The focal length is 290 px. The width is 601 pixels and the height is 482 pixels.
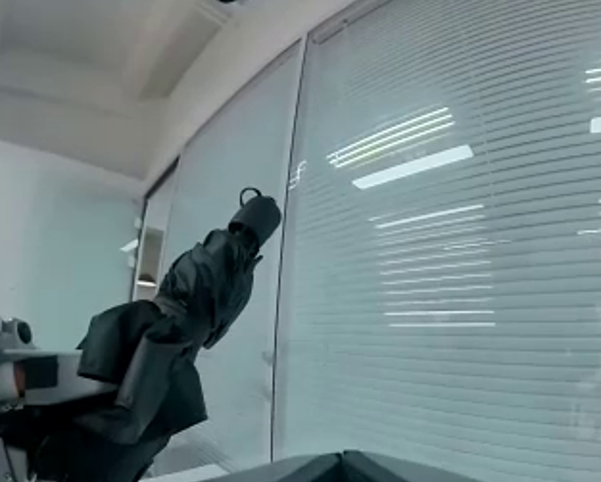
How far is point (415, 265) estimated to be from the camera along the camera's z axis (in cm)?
58.6

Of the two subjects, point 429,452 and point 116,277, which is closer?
point 429,452

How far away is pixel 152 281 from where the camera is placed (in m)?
3.270

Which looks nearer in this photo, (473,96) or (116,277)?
(473,96)

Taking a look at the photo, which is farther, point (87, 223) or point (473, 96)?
point (87, 223)

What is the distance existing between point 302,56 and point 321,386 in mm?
1327

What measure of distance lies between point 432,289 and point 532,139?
368mm

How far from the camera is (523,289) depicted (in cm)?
41.6

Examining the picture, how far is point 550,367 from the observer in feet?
1.108

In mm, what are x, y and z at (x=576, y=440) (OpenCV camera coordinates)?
(438, 293, 258)

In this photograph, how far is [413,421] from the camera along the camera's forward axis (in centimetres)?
48.1

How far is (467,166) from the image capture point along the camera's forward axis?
0.567m

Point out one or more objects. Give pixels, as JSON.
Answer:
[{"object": "umbrella", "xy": [173, 327]}]

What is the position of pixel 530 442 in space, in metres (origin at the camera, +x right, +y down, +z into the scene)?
(0.385, 0.321, 0.311)

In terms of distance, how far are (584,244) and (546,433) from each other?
330 mm

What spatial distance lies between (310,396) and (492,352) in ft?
1.593

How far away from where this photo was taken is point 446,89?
665 mm

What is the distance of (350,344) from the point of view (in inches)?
25.45
